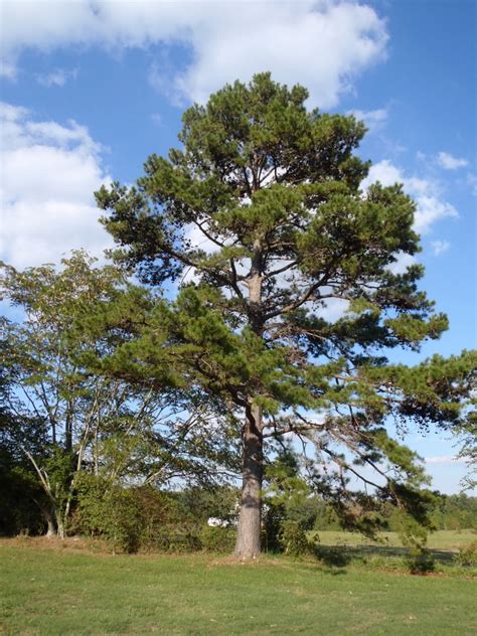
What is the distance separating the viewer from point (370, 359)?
46.1 ft

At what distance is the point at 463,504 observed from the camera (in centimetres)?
3606

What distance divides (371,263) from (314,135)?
3572mm

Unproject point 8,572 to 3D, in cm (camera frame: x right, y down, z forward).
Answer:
(-421, 465, 1011)

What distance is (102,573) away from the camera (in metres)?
10.7

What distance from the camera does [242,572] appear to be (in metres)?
11.6

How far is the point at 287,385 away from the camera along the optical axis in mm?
10914

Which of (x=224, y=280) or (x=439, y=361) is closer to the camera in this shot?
(x=439, y=361)

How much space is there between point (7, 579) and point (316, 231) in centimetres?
885

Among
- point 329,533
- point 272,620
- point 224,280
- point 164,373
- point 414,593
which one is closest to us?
point 272,620

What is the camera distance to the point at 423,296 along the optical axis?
1398 cm

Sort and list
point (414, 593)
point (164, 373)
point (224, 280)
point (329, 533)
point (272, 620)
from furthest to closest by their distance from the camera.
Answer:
point (329, 533)
point (224, 280)
point (164, 373)
point (414, 593)
point (272, 620)

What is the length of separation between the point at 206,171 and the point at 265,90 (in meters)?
2.68

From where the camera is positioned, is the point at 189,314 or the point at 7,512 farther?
the point at 7,512

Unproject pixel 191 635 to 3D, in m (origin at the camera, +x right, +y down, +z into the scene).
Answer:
(-0.51, 3.48, 6.06)

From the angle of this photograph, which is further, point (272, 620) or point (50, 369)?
point (50, 369)

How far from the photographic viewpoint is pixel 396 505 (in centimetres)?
1260

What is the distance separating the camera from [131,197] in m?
14.2

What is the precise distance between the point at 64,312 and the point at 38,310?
40.3 inches

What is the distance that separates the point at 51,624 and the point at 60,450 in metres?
11.2

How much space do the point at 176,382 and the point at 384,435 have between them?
4.70m

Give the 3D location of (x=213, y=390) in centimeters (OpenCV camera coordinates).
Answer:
(-55, 164, 1242)

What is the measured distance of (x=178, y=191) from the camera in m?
13.6
